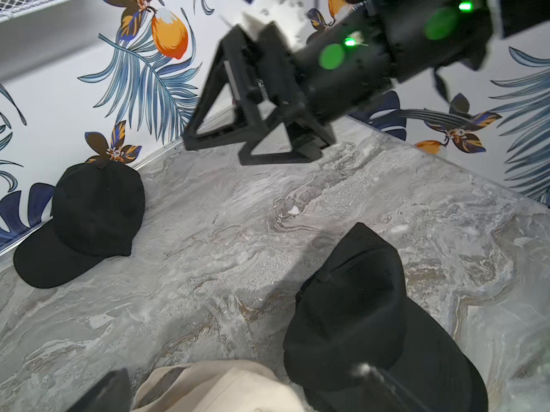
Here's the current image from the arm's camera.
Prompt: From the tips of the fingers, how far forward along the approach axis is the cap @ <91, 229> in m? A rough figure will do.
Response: 0.33

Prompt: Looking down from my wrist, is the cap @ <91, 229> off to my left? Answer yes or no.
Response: Yes

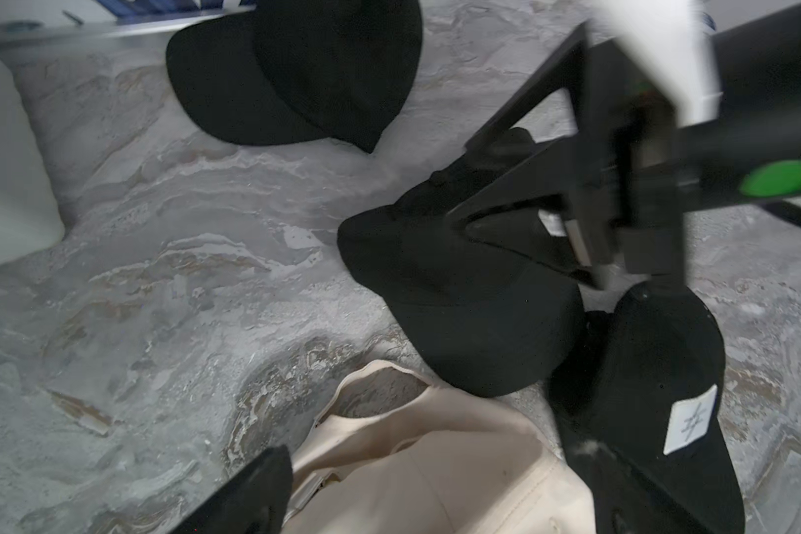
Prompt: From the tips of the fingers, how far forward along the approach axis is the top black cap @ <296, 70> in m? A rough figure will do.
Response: 0.28

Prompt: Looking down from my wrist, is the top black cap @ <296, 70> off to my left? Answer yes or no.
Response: Yes

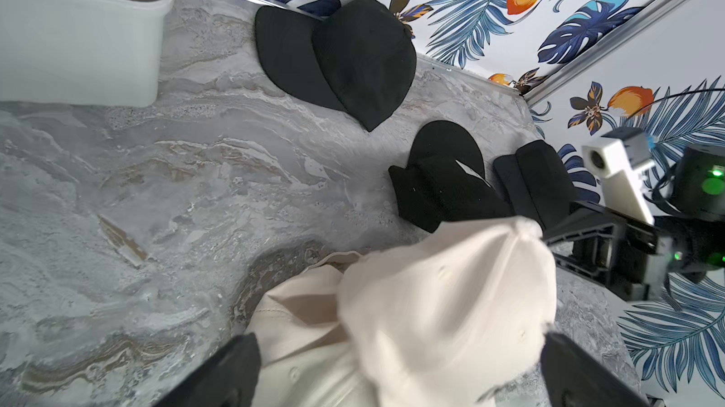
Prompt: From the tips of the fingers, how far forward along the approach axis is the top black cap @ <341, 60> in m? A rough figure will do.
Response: 0.38

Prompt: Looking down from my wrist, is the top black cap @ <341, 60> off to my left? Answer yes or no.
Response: Yes

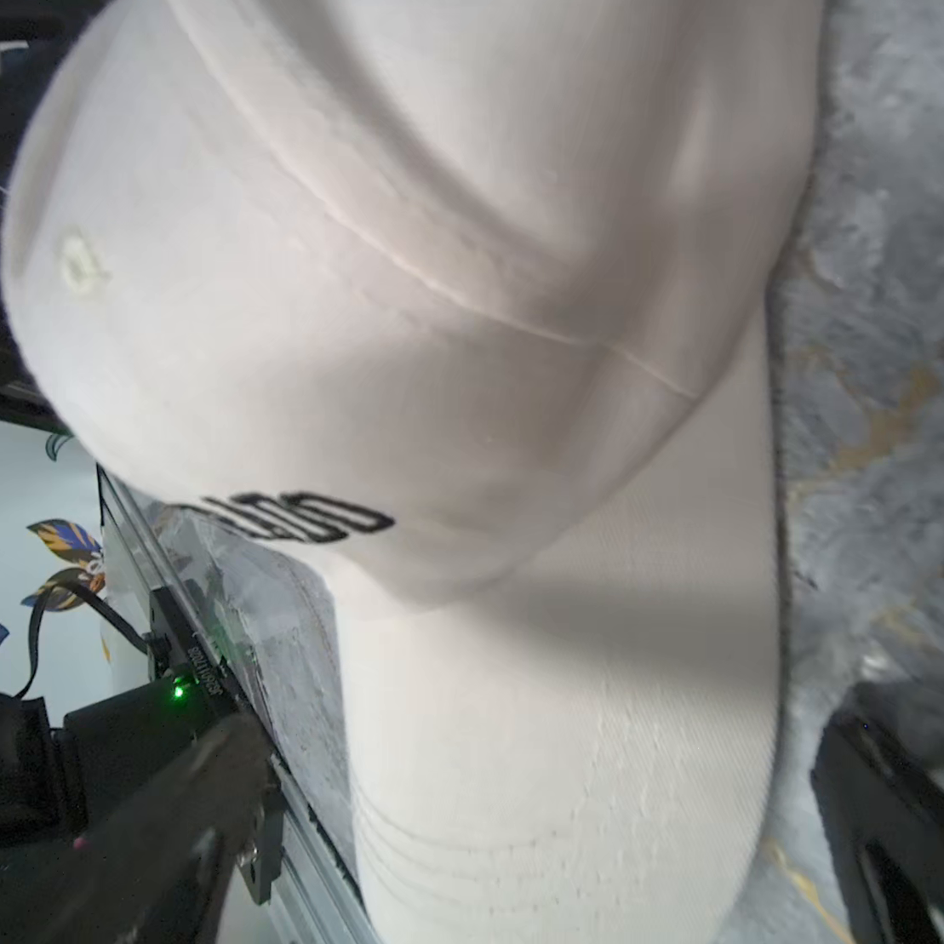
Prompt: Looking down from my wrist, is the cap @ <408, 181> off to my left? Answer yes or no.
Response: Yes

